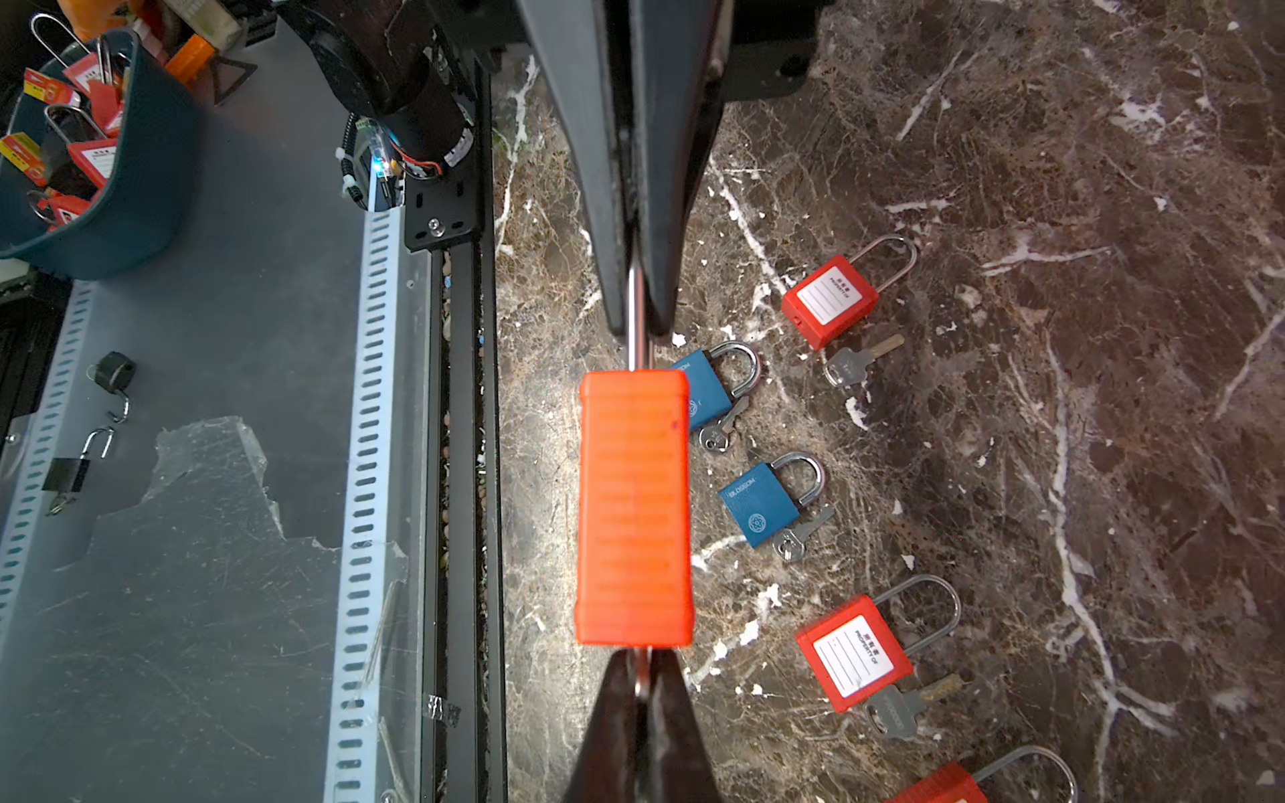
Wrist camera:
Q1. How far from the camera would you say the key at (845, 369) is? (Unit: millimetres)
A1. 294

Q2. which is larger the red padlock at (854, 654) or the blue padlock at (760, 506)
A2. red padlock

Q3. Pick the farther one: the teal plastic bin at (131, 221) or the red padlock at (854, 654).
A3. teal plastic bin

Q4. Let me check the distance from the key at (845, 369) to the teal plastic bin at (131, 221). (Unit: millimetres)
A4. 655

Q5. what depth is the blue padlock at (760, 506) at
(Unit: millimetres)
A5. 272

